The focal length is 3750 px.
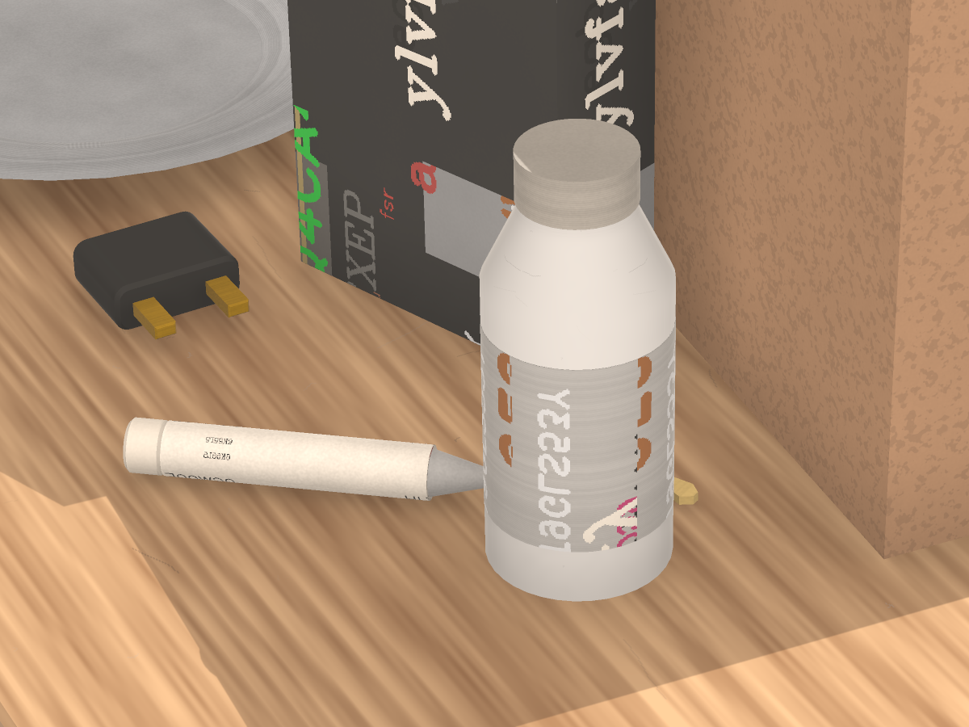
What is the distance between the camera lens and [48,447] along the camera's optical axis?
3.234 feet

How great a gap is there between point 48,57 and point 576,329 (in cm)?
32.9

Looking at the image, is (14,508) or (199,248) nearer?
(14,508)

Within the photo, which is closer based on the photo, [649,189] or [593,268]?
[593,268]

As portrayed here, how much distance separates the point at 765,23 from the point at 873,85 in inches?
2.22

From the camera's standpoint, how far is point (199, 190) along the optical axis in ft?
3.60

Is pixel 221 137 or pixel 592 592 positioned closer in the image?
pixel 592 592

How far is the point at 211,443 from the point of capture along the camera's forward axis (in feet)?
3.16

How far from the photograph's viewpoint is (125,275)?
1.03 metres

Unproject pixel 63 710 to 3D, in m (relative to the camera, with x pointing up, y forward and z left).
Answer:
(-0.083, 0.892, 0.100)

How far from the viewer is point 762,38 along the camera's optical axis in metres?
0.93

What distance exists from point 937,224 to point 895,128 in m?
0.03

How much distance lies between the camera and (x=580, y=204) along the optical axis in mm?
873

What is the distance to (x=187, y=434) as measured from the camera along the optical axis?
0.96m

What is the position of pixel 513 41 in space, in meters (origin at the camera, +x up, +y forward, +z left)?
(0.082, 0.961, -0.007)

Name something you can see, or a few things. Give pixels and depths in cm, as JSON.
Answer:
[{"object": "charger", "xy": [159, 273], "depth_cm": 103.1}]

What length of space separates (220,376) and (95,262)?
0.05m

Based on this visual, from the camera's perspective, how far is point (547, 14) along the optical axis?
0.95m
